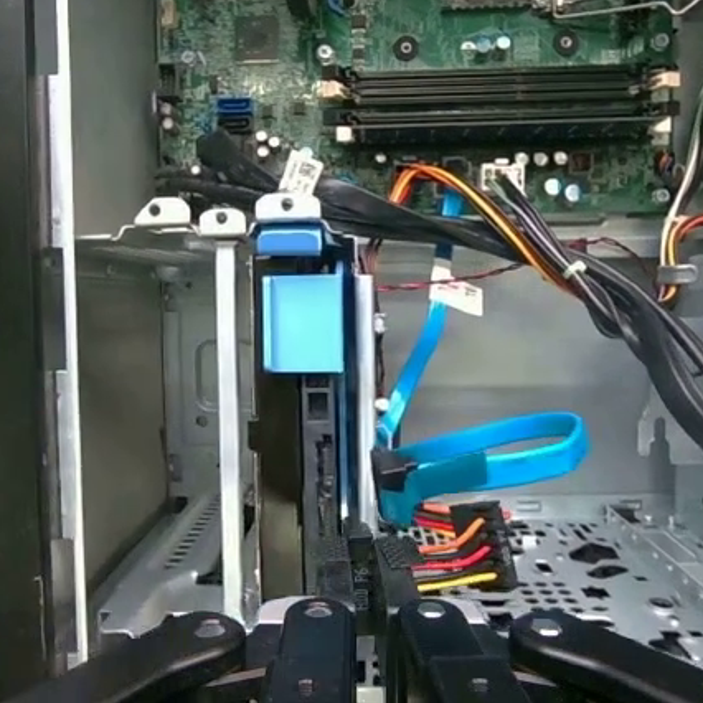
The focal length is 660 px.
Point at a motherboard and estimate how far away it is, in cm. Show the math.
Location: (378, 40)
Opposite edges: (160, 66), (670, 66)
Size in pixels = 670 − 160 = 510 px
True size ≈ 23.6 cm
Distance = focal length × true size / size in pixels = 660 × 23.6 / 510 = 30.5 cm
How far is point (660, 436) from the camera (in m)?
0.275
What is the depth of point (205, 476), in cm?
33.6
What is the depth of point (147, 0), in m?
0.303
